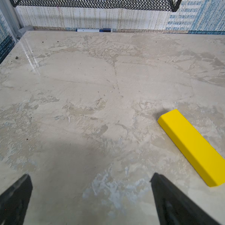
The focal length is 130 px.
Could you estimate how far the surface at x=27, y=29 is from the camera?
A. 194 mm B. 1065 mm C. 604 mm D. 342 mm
D
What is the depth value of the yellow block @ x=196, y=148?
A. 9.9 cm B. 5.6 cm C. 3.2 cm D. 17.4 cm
D
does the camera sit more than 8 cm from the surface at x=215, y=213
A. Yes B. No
A
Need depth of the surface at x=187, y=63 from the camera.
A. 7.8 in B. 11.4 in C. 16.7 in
B
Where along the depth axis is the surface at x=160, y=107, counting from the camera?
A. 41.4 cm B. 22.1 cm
B
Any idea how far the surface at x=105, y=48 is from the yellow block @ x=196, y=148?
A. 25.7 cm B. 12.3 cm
A
